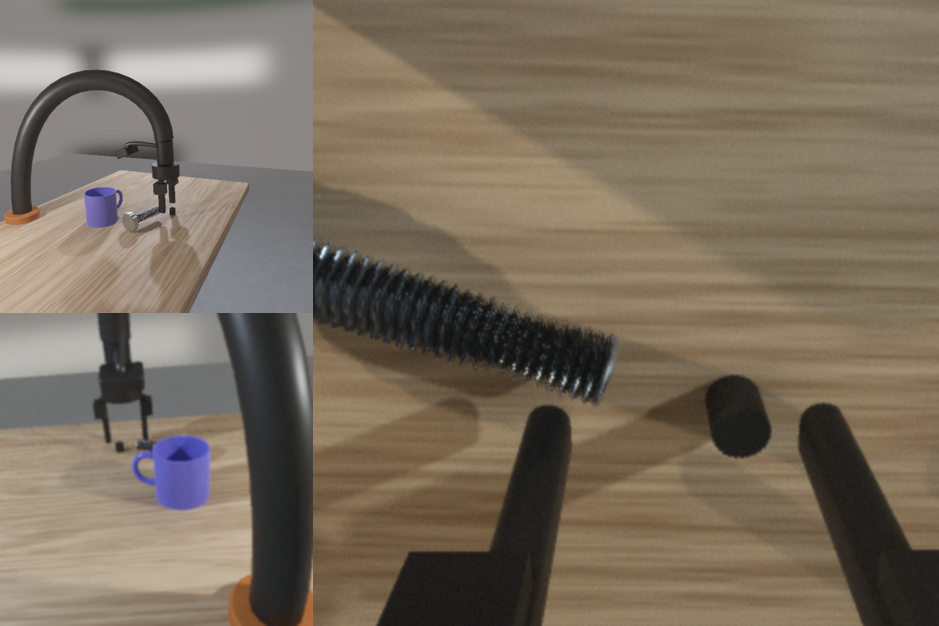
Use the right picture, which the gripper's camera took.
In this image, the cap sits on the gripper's right.
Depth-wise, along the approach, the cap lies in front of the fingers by 0.3 inches.
